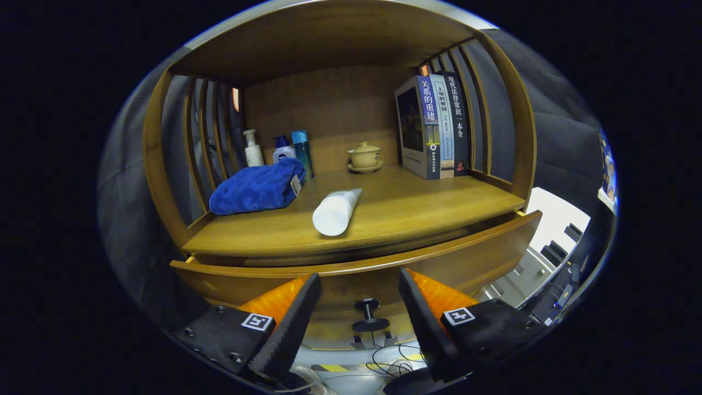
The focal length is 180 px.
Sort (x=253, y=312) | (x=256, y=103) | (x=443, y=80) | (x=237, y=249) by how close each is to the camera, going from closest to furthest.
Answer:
(x=253, y=312), (x=237, y=249), (x=443, y=80), (x=256, y=103)

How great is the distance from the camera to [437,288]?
0.103 metres

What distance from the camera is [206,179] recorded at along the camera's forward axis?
28.4cm

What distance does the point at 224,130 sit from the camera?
34.6 cm

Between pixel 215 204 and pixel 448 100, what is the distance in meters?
0.524

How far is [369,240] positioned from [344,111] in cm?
46.9

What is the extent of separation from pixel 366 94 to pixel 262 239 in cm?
53.0

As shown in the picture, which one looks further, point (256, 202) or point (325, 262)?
point (256, 202)

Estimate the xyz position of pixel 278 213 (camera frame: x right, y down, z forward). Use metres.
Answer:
(-0.124, 0.017, 0.272)

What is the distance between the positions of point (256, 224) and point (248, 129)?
418 mm

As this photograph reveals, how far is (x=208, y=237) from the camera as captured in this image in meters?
0.212

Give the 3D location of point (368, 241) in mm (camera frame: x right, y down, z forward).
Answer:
(14, 45, 189)

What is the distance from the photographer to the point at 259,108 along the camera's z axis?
0.434 m

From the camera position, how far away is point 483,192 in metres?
0.254

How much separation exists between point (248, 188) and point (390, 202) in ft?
0.795

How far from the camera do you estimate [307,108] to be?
45.9 cm

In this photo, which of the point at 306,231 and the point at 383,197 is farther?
the point at 383,197

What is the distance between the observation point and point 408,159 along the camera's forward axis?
43.9 centimetres

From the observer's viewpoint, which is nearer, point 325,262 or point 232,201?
point 325,262

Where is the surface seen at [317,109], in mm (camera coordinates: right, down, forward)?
(-114, -330, 464)

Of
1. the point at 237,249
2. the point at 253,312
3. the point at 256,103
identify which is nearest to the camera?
the point at 253,312

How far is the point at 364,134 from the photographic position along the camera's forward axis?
1.671ft

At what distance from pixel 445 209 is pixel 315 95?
0.510 metres
